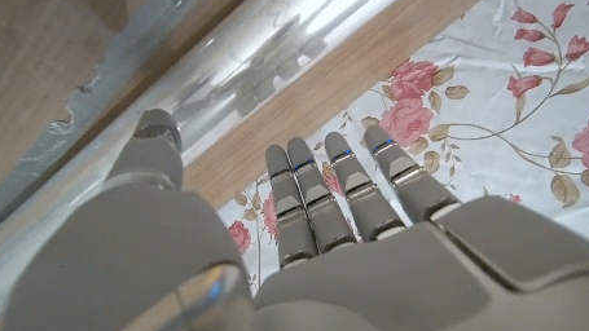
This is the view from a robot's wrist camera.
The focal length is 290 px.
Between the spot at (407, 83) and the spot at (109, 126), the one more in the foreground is the spot at (109, 126).
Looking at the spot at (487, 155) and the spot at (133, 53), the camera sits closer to the spot at (133, 53).
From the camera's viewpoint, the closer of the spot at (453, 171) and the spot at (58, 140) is the spot at (58, 140).
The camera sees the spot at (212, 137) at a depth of seventeen centimetres.
